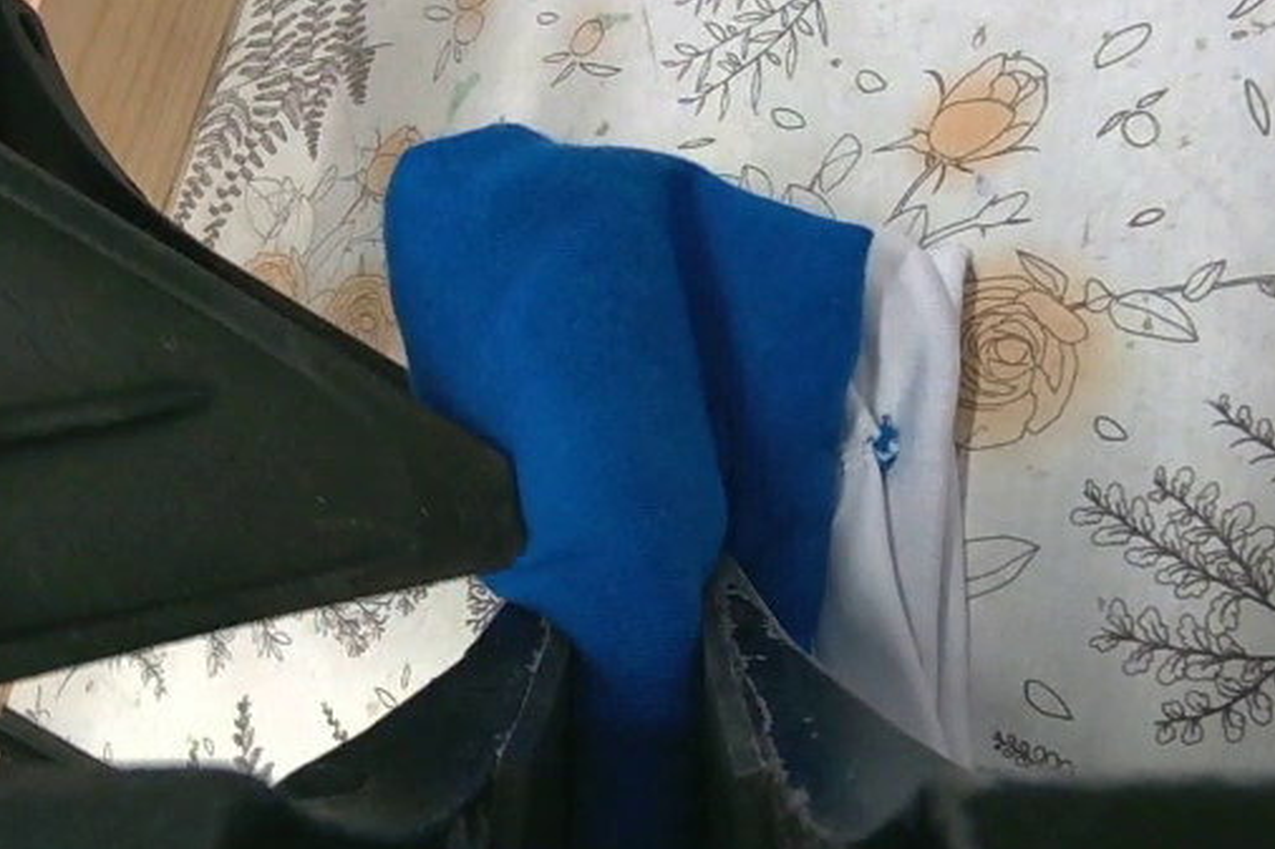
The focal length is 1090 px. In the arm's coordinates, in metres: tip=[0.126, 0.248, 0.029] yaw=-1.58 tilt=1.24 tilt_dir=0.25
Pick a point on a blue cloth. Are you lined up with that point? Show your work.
Blue cloth: pixel (626, 303)
Going straight down, the gripper lands at: (642, 582)
Gap right in the image ≈ 0.020 m
Gap up in the image ≈ 0.025 m
Image right, in the arm's axes = (cos(yaw), sin(yaw)) = (cos(-1.58), sin(-1.58)) = (-0.009, -1.000)
Image up, in the arm's axes = (-sin(yaw), cos(yaw)) = (1.000, -0.009)
Move = gap right · image right + gap up · image up = 0.020 · (-0.009, -1.000) + 0.025 · (1.000, -0.009) = (0.025, -0.020) m
Target = tip + move = (0.126, 0.248) + (0.025, -0.020) = (0.151, 0.228) m
Distance to move = √(0.025² + (-0.020)²) = 0.032 m
Lined up (within 0.02 m)? 0.032 ≥ 0.02, so no
